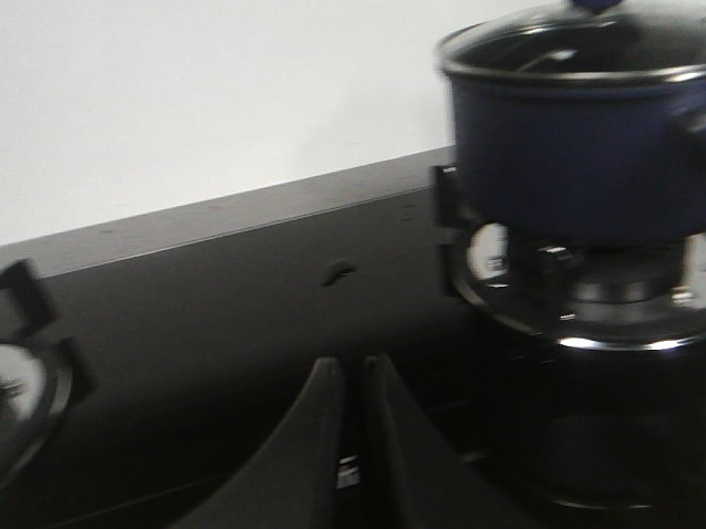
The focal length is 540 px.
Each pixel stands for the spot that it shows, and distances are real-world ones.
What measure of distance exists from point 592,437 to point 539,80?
164 millimetres

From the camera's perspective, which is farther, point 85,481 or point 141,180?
point 141,180

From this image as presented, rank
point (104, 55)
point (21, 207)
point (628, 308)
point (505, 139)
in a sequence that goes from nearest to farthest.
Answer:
point (505, 139) < point (628, 308) < point (104, 55) < point (21, 207)

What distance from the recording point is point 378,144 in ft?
1.87

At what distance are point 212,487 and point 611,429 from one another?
0.618 feet

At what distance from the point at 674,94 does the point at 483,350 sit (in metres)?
0.16

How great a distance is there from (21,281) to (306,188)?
0.26 m

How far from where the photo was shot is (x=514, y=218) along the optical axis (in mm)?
293

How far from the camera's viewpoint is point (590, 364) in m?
0.29

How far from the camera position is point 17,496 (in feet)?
0.92

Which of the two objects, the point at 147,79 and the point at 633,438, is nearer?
the point at 633,438

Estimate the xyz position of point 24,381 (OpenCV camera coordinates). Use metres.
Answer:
(-0.200, 0.071, 0.340)

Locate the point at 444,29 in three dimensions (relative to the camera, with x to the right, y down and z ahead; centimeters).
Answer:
(9.0, -23.1, 53.1)

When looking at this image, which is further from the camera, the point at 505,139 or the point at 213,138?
the point at 213,138

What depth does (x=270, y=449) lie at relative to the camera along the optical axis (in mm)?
79

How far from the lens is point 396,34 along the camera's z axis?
0.52m

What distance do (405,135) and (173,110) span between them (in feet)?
0.76

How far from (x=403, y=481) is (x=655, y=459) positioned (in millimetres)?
220

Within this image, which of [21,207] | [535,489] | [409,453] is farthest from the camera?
[21,207]

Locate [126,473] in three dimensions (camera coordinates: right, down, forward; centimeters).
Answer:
(-11.3, 10.4, 28.1)

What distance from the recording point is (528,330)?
31.4 centimetres

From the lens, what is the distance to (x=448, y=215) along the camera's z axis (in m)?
0.42

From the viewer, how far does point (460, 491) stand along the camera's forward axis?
0.07m
